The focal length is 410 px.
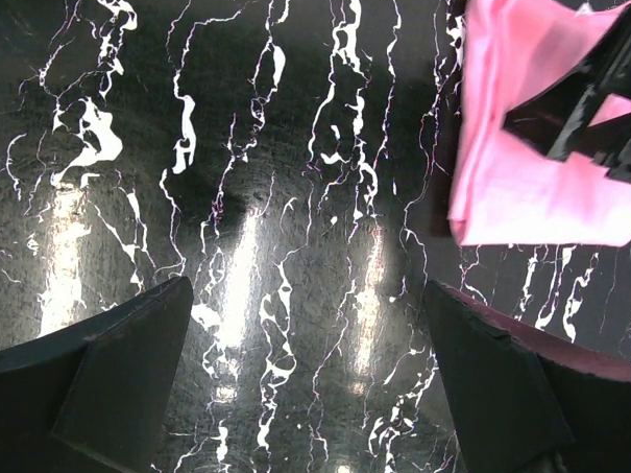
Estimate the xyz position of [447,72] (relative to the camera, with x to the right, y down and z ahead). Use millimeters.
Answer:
(111, -137, 339)

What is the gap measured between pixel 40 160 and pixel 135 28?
10.1 cm

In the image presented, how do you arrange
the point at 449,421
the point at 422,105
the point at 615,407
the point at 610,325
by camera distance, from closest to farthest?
the point at 615,407
the point at 422,105
the point at 449,421
the point at 610,325

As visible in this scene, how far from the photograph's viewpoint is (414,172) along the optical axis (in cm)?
34.2

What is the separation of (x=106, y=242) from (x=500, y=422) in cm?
25.5

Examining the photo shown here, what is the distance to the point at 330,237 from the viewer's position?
0.324 metres

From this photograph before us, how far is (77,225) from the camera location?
26.0 centimetres

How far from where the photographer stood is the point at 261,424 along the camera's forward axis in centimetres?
32.7

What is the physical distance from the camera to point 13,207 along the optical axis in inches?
9.67

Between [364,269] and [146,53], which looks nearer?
[146,53]

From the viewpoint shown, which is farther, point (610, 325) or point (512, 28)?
point (610, 325)

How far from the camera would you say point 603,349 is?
1.532 ft

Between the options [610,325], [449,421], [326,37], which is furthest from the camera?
[610,325]

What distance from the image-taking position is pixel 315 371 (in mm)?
337

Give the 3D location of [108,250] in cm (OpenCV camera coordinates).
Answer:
(-13.7, 0.9, 26.8)

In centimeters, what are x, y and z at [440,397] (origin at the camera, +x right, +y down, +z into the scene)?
(12.1, 15.5, 39.0)

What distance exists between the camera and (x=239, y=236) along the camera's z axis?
29.8 cm

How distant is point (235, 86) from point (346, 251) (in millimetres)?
150

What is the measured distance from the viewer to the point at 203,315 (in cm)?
29.7

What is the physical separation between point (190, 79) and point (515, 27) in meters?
0.271

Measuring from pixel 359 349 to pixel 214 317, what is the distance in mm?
128

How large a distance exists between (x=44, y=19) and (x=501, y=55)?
0.333 meters
